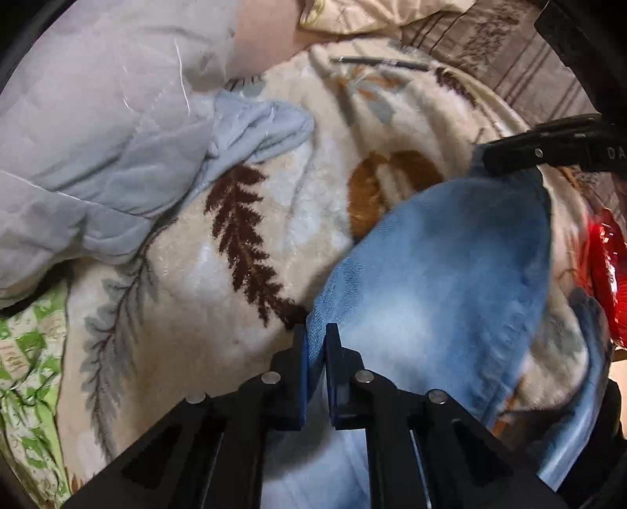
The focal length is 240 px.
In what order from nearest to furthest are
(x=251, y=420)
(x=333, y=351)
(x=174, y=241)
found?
(x=251, y=420) → (x=333, y=351) → (x=174, y=241)

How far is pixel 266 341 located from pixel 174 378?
0.067m

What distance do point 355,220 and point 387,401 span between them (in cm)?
11.8

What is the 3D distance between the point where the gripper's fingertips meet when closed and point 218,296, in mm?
60

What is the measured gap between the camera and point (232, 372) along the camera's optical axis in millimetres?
127

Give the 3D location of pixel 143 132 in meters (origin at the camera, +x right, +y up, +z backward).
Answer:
(-0.091, 0.074, -0.091)

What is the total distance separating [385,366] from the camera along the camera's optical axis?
0.123 m

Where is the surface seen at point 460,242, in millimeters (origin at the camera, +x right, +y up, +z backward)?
(93, 17, -130)

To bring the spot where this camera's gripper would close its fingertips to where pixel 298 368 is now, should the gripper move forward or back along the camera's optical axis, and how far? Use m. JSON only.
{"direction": "back", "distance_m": 0.046}

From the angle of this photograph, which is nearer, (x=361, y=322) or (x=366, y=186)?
(x=361, y=322)

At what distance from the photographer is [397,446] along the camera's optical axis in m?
0.046

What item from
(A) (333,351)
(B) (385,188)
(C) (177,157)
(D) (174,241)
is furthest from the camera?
(B) (385,188)

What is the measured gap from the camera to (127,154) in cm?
9.0

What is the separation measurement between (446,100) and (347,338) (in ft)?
0.963

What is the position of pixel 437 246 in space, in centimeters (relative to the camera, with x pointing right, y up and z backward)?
(7.6, 1.4, -13.3)

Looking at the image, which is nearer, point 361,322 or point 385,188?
point 361,322

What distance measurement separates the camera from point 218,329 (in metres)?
0.134

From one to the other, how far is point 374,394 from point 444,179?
0.173m

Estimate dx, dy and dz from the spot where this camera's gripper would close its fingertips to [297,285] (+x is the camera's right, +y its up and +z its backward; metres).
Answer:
(-0.008, 0.025, -0.013)

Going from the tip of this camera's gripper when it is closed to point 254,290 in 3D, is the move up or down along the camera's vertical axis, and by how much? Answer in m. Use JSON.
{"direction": "up", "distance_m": 0.022}

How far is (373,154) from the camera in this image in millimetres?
172

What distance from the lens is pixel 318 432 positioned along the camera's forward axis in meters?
0.102

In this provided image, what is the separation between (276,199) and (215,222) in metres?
0.044

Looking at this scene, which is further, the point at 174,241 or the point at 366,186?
the point at 366,186

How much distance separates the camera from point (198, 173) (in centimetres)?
15.4

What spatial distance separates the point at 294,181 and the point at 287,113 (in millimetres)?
85

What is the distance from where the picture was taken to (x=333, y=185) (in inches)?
6.39
